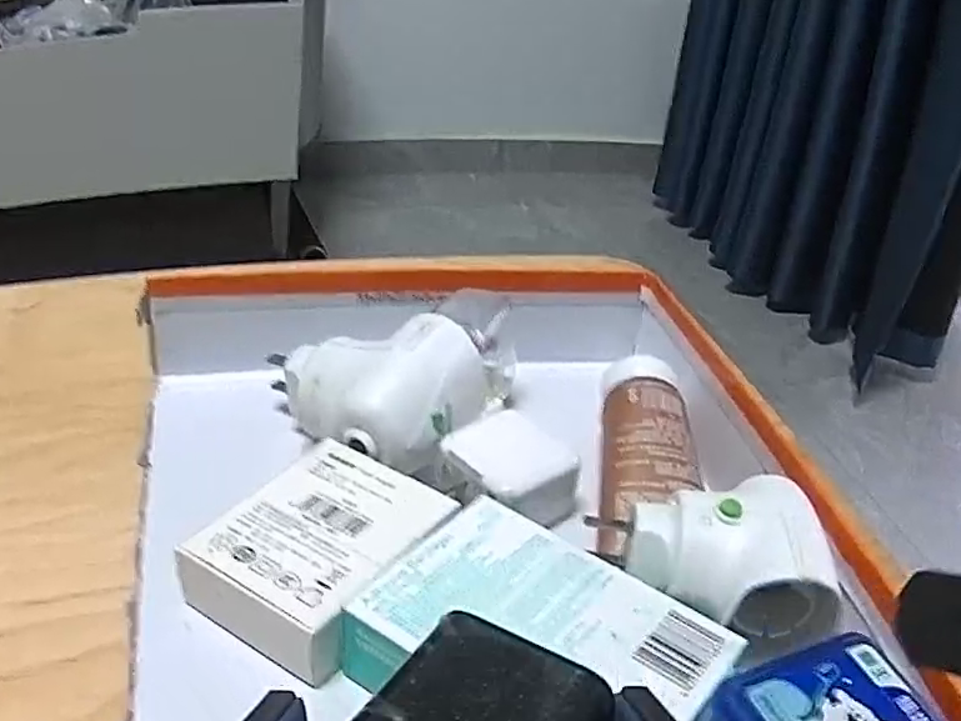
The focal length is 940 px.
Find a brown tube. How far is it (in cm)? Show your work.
Location: (645, 446)
Opposite edges: (598, 456), (699, 464)
Size in pixels = sqrt((699 - 598)^2 + (464 - 456)^2) = 101 px
Real size ≈ 3.9 cm
Depth = focal length * real size / size in pixels = 940 * 3.9 / 101 = 36.3 cm
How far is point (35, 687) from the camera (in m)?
0.267
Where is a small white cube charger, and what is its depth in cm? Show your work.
Location: (510, 465)
Opposite edges: (443, 440), (577, 483)
Size in pixels = sqrt((577 - 443)^2 + (483 - 440)^2) = 141 px
Real size ≈ 5.1 cm
Depth = focal length * real size / size in pixels = 940 * 5.1 / 141 = 34.0 cm
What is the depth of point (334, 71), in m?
1.513
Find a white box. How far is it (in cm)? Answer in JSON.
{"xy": [308, 565], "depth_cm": 28.2}
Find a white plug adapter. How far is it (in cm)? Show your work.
Location: (389, 396)
Opposite edges: (386, 340), (421, 469)
Size in pixels = sqrt((421 - 386)^2 + (469 - 340)^2) = 134 px
Real size ≈ 4.9 cm
Depth = focal length * real size / size in pixels = 940 * 4.9 / 134 = 34.4 cm
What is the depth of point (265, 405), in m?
0.389
